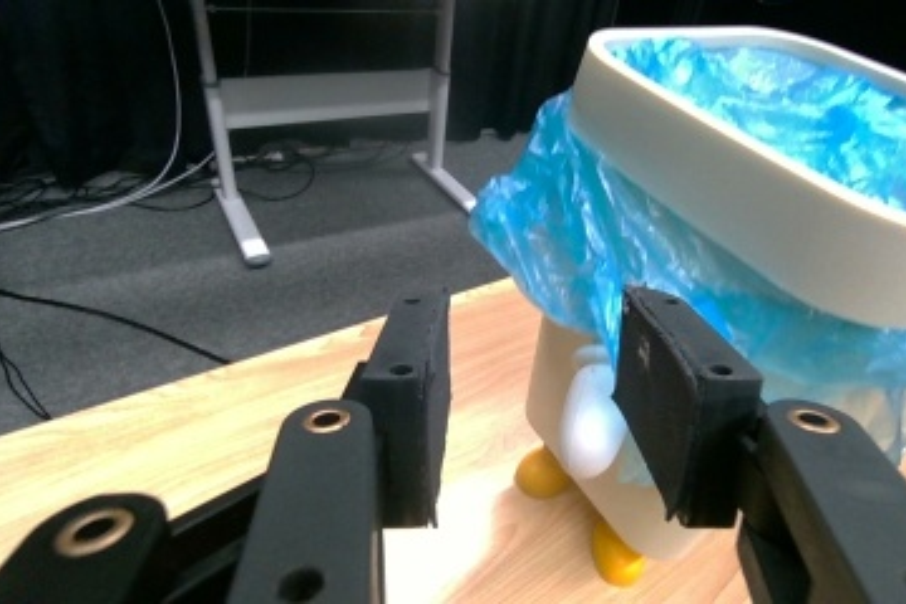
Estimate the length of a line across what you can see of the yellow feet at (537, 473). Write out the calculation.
Actual size ≈ 3.3 cm
Edges: (527, 458), (553, 495)
Size in pixels = √((553 − 527)² + (495 − 458)²) = 45 px
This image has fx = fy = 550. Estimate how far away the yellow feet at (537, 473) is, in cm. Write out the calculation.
Depth = focal length × actual size / size in pixels = 550 × 3.3 / 45 = 40.3 cm
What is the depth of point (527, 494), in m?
0.404
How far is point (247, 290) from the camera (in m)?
1.444
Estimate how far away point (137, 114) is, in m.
1.675
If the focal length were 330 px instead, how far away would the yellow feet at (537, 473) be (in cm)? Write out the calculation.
Depth = focal length × actual size / size in pixels = 330 × 3.3 / 45 = 24.2 cm
